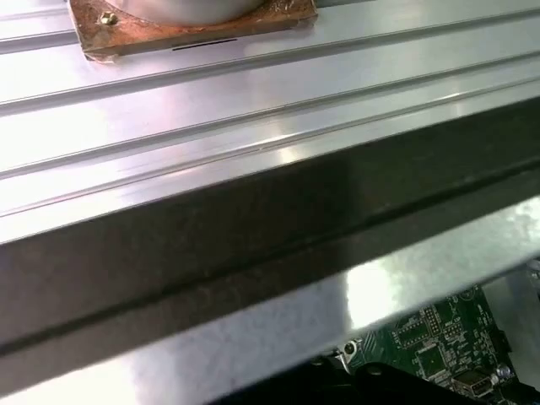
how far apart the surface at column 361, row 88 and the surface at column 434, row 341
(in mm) roughly 172 mm
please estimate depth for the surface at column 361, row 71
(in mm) roughly 243 mm
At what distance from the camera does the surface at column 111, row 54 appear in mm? roughly 203 mm
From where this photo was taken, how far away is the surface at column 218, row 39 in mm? roughly 224 mm
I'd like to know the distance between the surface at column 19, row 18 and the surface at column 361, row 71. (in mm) roughly 222 mm
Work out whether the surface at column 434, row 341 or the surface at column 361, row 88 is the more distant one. the surface at column 361, row 88
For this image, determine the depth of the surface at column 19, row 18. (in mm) roughly 199 mm
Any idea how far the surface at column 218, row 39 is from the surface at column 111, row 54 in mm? roughly 69 mm
